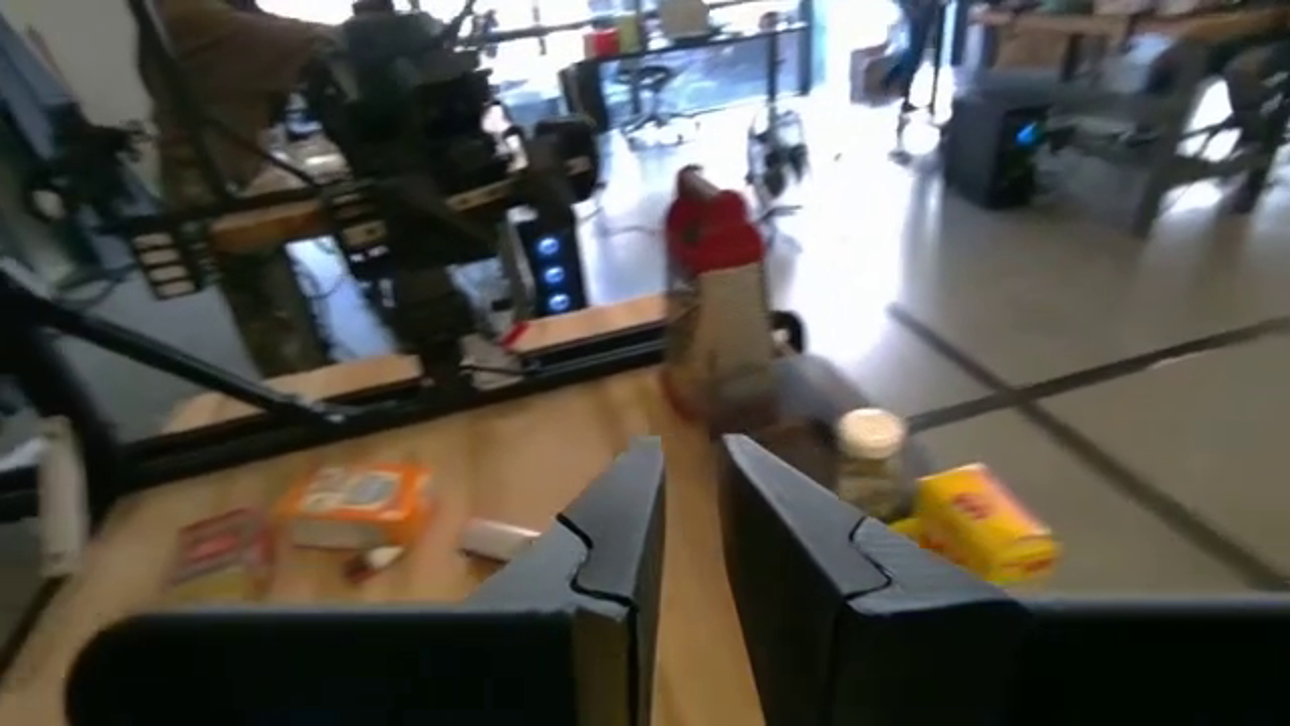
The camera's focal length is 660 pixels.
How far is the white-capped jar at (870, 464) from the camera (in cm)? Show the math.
Real size ≈ 4.3 cm
Edge pixels: (839, 464), (899, 464)
Size in the image = 899 − 839 = 60 px
Distance from the camera = focal length × real size ÷ size in the image = 660 × 4.3 ÷ 60 = 47.3 cm
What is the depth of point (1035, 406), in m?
1.961
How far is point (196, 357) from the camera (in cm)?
65.9
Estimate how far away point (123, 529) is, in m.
0.649
